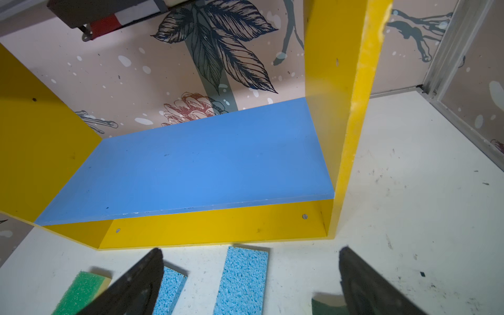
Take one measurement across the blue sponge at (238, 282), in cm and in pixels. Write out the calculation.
Physical size ≈ 7.3 cm
Opposite edges: (221, 280), (264, 286)
Size in the image = sqrt((264 - 221)^2 + (286 - 280)^2) = 43 px
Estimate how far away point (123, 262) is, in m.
0.372
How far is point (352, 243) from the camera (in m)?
0.293
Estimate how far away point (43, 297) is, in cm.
36.6
